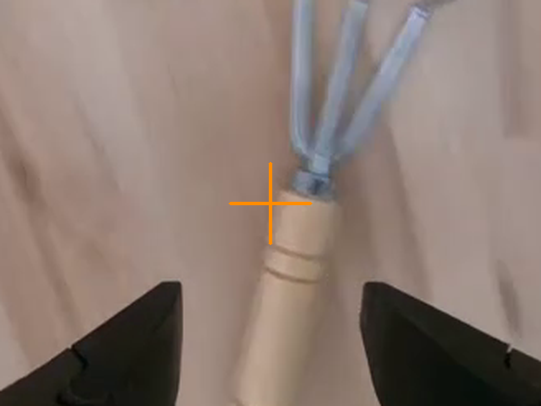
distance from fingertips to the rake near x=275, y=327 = 5.4 centimeters
